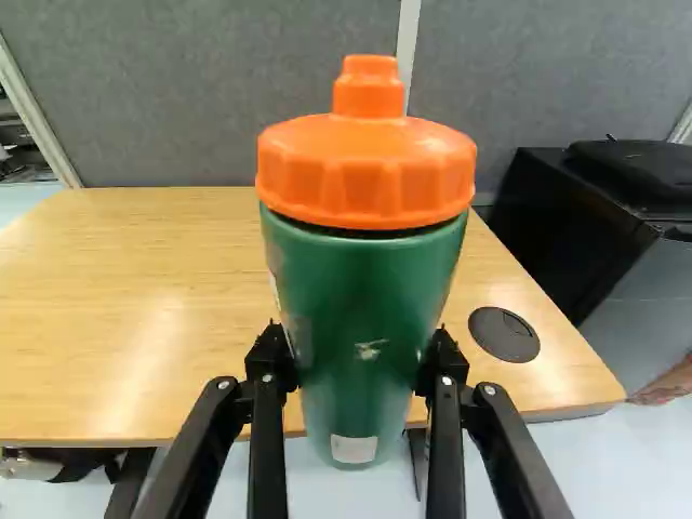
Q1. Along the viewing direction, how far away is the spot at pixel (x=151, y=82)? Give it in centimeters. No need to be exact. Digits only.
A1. 54

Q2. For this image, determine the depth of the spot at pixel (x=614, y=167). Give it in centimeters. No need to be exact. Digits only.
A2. 51

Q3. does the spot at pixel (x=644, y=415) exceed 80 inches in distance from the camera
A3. No

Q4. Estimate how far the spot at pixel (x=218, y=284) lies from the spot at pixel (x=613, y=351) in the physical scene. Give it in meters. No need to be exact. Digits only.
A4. 0.87

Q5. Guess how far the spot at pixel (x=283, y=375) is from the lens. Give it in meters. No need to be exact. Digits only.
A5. 0.13

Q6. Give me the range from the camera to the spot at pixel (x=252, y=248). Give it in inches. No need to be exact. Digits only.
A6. 19

